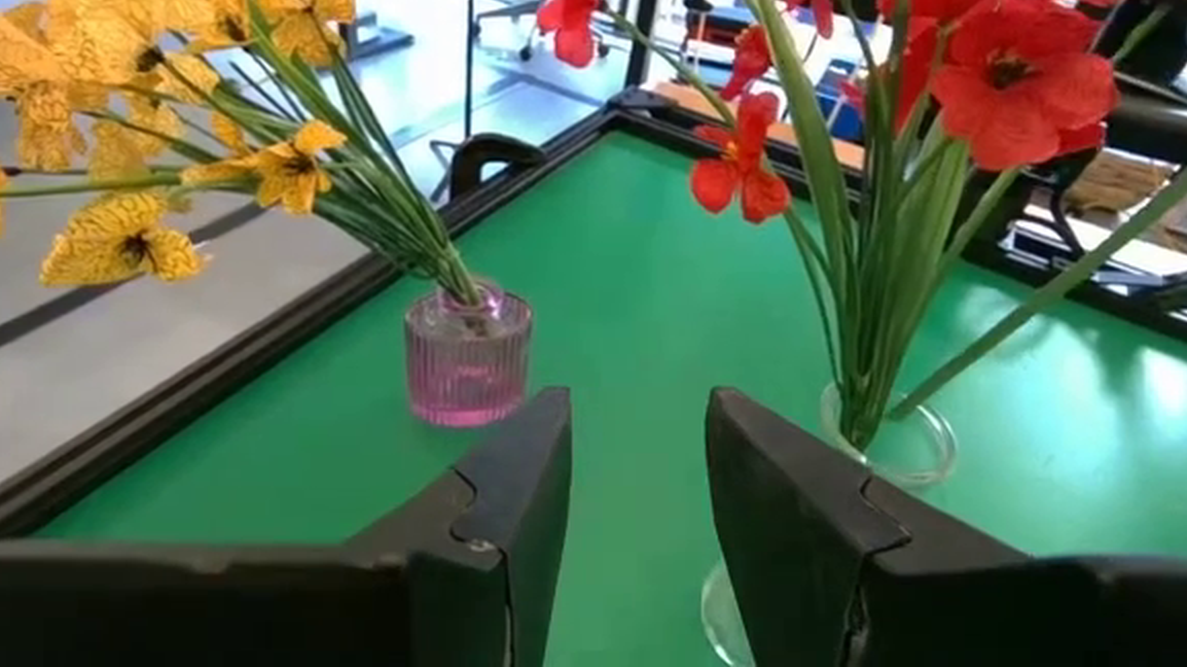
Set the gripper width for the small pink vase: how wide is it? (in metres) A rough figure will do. Approximately 0.06 metres
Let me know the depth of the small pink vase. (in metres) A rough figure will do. Approximately 0.33 metres
